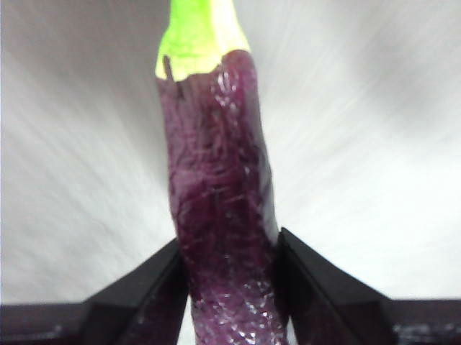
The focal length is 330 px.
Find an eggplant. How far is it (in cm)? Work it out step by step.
Pixel: (220, 208)
Opposite edges: (169, 179), (269, 167)
Apparent size = sqrt((269 - 169)**2 + (179 - 167)**2) = 101 px
Real size ~ 2.9 cm
Distance from the camera = focal length * real size / apparent size = 330 * 2.9 / 101 = 9.5 cm
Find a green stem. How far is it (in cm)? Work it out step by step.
Pixel: (198, 32)
Opposite edges: (161, 40), (246, 40)
Apparent size = 246 - 161 = 85 px
Real size ~ 2.3 cm
Distance from the camera = focal length * real size / apparent size = 330 * 2.3 / 85 = 8.9 cm
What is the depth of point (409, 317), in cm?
5.4
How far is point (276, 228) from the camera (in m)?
0.105
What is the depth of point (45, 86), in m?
0.216
